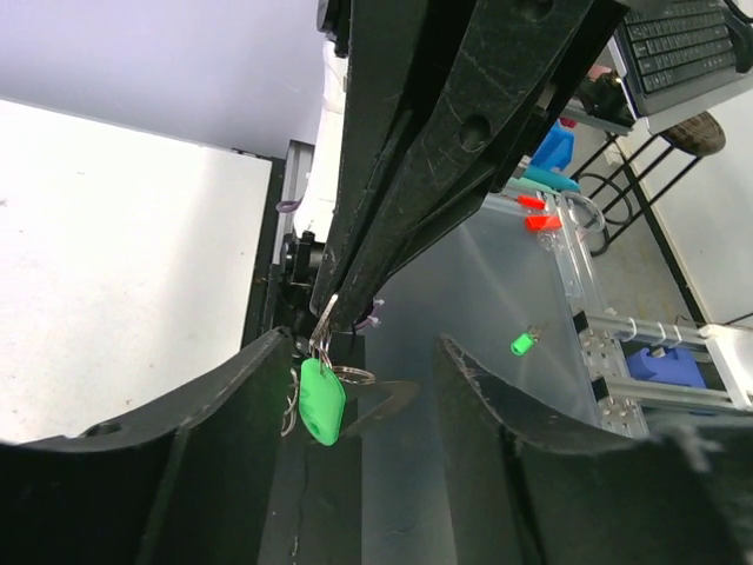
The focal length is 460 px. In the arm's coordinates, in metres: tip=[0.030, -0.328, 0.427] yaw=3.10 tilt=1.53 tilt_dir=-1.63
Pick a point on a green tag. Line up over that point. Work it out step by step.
Green tag: at (322, 393)
Where the gripper would land: (338, 373)
Gap right in the image ≈ -0.004 m
Gap up in the image ≈ -0.007 m
Image right, in the arm's axes = (cos(yaw), sin(yaw)) = (cos(3.10), sin(3.10)) = (-0.999, 0.042)
Image up, in the arm's axes = (-sin(yaw), cos(yaw)) = (-0.042, -0.999)
Move = gap right * image right + gap up * image up = -0.004 * (-0.999, 0.042) + (-0.007) * (-0.042, -0.999) = (0.004, 0.007) m
Target = tip + move = (0.030, -0.328) + (0.004, 0.007) = (0.034, -0.321) m
Distance to move = sqrt(0.004^2 + 0.007^2) = 0.008 m
Lined up before the move (within 0.02 m)? 0.008 < 0.02, so yes
